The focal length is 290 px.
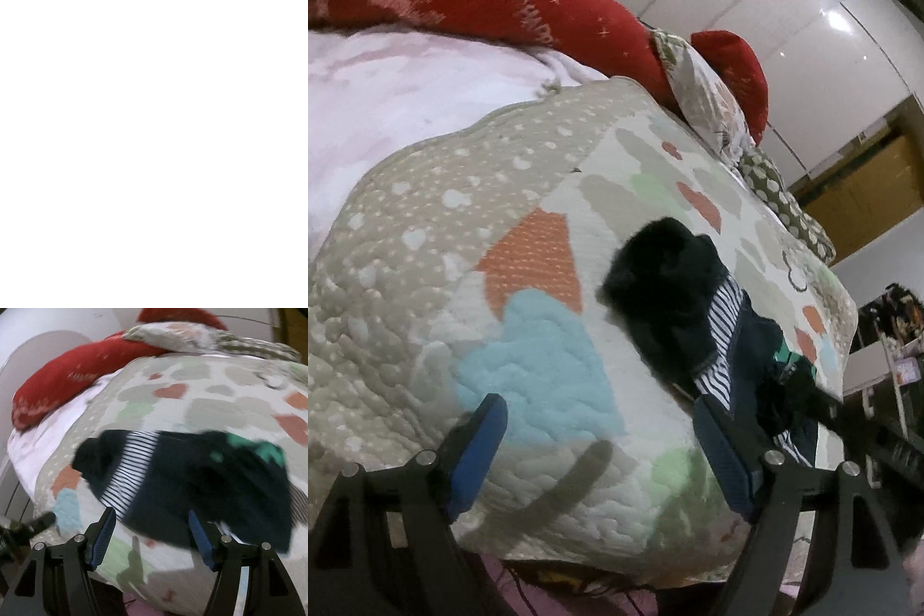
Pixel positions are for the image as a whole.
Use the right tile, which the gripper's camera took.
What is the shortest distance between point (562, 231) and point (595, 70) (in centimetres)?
53.2

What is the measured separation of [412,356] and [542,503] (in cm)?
10.7

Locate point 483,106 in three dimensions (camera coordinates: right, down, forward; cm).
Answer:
(-13.1, -20.8, 22.3)

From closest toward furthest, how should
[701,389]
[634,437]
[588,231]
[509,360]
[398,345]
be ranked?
[398,345] < [509,360] < [634,437] < [701,389] < [588,231]

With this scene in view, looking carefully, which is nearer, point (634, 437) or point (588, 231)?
point (634, 437)

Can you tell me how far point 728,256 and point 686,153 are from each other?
25.4cm

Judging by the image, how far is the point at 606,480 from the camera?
0.15 meters

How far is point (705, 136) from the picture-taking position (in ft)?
2.06

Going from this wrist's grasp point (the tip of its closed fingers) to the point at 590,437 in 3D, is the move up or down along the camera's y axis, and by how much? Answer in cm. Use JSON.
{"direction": "down", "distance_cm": 3.3}

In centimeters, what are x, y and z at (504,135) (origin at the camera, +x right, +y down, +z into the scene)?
(-9.8, -15.9, 21.7)

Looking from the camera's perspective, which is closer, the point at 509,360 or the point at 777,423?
the point at 509,360

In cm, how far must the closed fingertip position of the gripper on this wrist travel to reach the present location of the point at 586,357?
4.2

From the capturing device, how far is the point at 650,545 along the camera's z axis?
0.16 m

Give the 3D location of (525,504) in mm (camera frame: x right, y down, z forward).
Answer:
(-51, 113, 134)

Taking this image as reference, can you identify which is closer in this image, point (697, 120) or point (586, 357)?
point (586, 357)

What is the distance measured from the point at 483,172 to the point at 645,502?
249 mm

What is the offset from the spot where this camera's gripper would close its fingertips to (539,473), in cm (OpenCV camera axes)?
(-3.3, 5.0, 0.6)

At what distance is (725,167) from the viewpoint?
0.66m

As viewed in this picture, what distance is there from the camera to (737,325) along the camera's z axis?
0.813 feet

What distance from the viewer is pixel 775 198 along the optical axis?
27.33 inches

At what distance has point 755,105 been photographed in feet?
2.35

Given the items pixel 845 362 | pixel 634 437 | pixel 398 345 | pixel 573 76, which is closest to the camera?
pixel 398 345

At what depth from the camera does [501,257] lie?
0.499 feet

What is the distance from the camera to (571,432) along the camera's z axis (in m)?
0.15

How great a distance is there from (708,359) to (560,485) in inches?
4.94

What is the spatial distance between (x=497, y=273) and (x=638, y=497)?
0.16 m

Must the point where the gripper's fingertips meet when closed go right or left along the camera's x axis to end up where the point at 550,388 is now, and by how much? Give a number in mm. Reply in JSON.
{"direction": "left", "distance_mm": 28}
